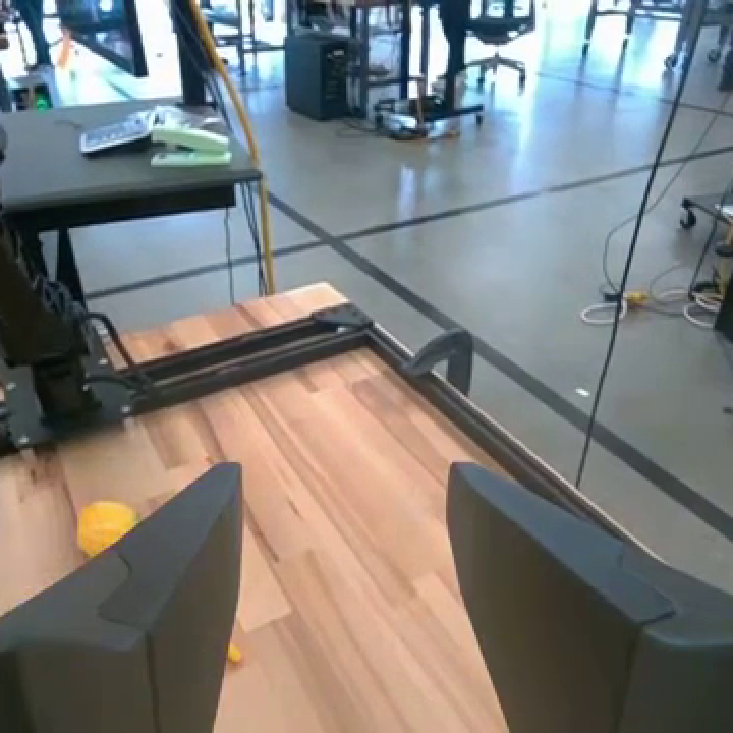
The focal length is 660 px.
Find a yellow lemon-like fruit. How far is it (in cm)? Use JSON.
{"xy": [108, 518], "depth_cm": 55.4}
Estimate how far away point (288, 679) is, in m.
0.473
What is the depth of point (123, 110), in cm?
125.4
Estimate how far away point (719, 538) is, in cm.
161.3
